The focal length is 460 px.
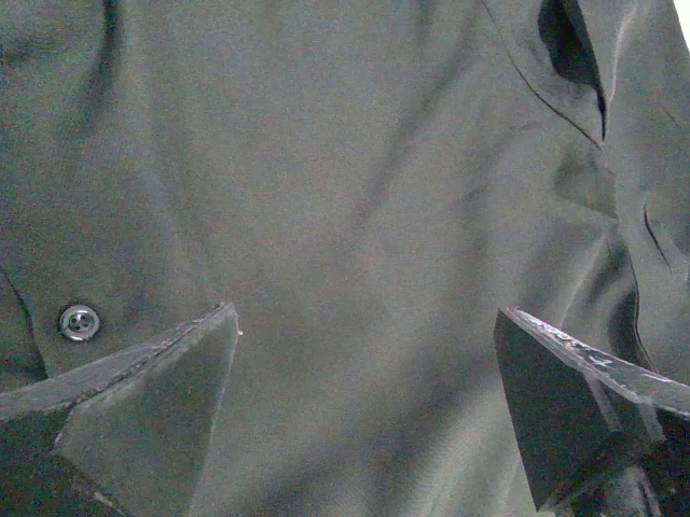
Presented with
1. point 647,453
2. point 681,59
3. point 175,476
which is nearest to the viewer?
point 647,453

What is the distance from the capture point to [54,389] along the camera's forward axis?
3.30 inches

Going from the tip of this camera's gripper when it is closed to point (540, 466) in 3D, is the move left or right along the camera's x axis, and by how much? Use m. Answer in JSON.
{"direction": "right", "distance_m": 0.041}

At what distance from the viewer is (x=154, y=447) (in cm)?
9.9

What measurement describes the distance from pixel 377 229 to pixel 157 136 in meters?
0.099

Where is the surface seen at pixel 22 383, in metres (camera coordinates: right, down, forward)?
(-0.105, 0.041, 0.156)

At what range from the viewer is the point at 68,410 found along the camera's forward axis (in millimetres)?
72

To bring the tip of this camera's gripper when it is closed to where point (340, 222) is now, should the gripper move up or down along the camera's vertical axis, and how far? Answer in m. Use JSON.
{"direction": "up", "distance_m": 0.036}

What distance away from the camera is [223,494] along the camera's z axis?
179 mm

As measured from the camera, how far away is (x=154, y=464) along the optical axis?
0.324 feet

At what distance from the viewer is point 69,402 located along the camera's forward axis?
0.076 m

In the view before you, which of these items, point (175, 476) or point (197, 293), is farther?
point (197, 293)

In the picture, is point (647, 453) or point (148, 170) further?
point (148, 170)

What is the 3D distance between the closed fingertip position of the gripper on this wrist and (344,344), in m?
0.058

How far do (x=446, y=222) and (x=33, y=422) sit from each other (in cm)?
19.1

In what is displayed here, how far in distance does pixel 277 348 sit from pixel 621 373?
0.442 feet

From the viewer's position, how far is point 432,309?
8.66 inches

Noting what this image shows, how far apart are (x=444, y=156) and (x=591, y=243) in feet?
0.323

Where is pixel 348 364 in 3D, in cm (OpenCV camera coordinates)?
(0.2, 4.7, 20.4)

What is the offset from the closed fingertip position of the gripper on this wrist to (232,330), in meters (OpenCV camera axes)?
(-0.044, 0.003, 0.007)

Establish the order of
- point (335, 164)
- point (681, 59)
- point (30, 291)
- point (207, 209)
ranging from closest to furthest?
point (30, 291) → point (207, 209) → point (335, 164) → point (681, 59)

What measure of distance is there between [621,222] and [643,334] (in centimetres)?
6.6

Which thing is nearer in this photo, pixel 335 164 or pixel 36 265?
pixel 36 265

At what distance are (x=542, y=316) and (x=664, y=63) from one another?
19.7 centimetres

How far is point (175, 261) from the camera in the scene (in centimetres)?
18.2

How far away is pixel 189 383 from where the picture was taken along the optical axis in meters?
0.116

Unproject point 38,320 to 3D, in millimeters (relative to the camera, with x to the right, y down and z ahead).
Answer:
(-103, 21, 161)
